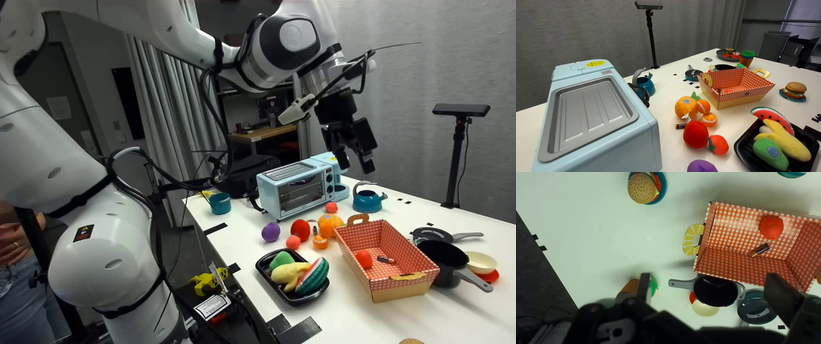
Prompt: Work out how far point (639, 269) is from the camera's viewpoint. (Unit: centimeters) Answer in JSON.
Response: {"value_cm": 68.3}

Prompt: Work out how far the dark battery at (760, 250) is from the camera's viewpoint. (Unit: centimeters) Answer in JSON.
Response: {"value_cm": 55.1}

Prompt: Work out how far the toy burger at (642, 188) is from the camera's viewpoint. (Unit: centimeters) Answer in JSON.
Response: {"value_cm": 47.4}

